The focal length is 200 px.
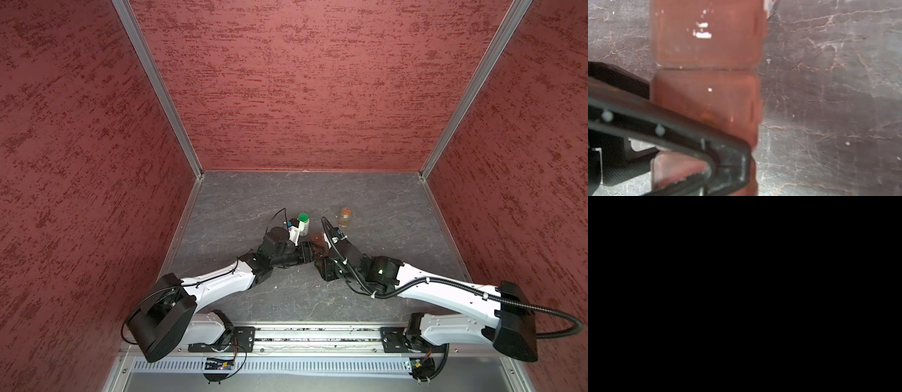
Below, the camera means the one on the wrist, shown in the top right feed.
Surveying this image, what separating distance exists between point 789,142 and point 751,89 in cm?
17.0

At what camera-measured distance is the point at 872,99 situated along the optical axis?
22.9cm

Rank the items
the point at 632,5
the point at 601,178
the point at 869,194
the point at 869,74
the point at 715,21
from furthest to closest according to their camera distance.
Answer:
1. the point at 632,5
2. the point at 869,74
3. the point at 869,194
4. the point at 601,178
5. the point at 715,21

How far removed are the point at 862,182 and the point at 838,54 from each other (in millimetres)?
120

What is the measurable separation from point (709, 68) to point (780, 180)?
183 millimetres

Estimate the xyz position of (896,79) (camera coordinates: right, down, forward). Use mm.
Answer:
(137, -15, 230)

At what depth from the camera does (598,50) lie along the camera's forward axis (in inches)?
12.34

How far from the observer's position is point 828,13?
0.26 meters

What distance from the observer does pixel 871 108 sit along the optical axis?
0.23 m

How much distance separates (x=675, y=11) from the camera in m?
0.07

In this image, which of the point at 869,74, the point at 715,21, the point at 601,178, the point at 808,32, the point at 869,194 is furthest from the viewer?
the point at 808,32

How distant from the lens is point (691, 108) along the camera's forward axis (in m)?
0.07

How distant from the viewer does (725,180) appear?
6.8 centimetres

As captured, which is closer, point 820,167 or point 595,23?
point 820,167

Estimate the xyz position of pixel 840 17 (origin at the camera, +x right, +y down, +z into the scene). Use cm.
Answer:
(9.8, -8.1, 25.4)

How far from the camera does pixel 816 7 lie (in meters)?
0.26

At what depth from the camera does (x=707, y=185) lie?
66 millimetres

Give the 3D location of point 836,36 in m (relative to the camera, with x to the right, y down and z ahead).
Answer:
(0.093, -0.061, 0.250)

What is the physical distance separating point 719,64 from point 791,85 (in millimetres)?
184

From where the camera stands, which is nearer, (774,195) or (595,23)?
(774,195)

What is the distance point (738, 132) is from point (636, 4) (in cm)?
34.6

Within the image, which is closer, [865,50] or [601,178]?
[601,178]

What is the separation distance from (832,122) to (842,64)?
0.190 feet
